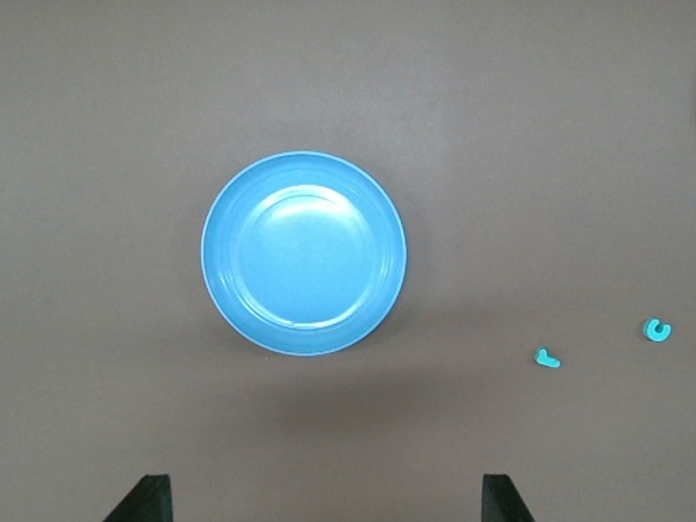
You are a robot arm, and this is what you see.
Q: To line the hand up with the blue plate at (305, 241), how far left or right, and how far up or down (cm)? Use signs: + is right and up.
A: [-4.7, 7.6]
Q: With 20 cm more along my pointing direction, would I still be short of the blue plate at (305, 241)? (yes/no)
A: Yes.
